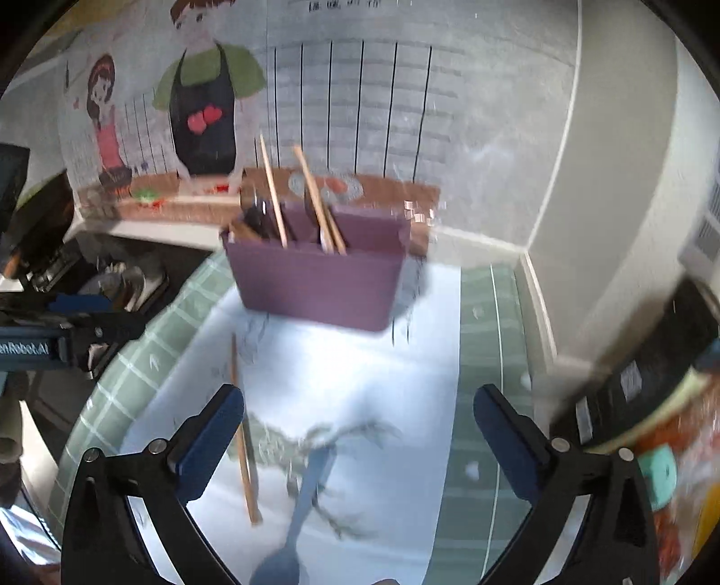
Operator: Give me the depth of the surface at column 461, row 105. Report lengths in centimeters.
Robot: I'd say 24.9 cm.
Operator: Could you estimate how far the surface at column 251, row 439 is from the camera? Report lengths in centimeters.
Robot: Around 21.1 cm.
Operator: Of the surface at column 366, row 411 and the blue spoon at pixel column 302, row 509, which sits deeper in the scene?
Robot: The surface at column 366, row 411.
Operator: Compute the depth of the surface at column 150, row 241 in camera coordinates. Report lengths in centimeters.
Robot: The depth is 43.0 cm.
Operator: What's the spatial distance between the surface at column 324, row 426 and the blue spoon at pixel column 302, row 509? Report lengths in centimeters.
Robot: It's about 7.8 cm.
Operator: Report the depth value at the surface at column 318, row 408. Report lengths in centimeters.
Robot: About 23.9 cm from the camera.
